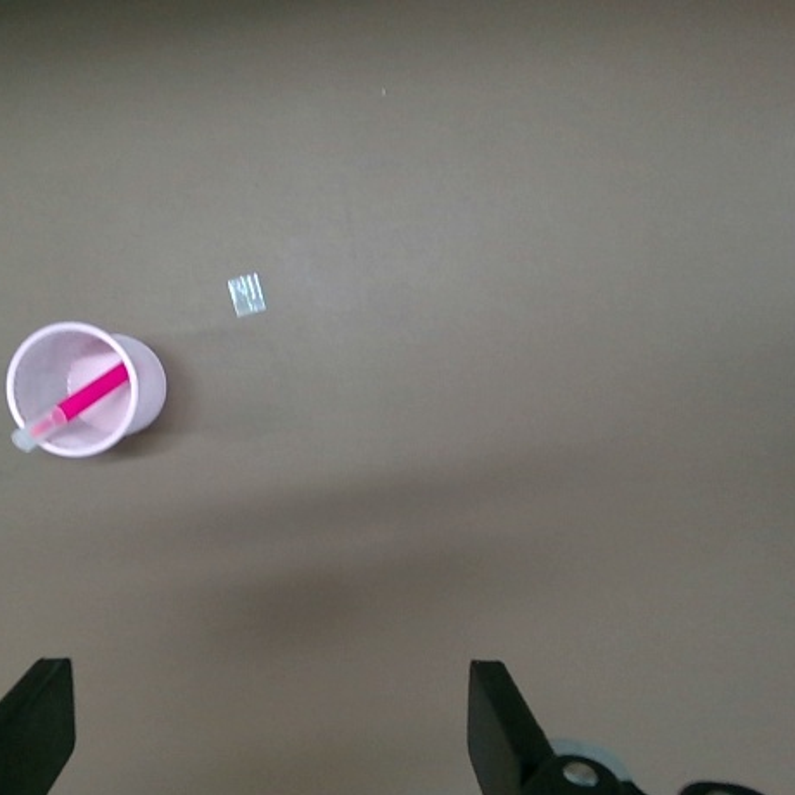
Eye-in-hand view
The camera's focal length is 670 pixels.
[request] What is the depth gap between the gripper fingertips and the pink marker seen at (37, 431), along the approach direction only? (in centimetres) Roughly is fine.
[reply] 29 cm
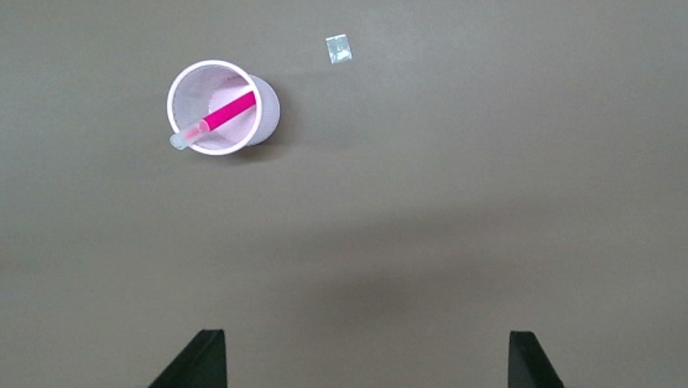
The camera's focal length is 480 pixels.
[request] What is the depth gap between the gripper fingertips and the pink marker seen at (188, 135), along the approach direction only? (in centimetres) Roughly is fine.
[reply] 29 cm
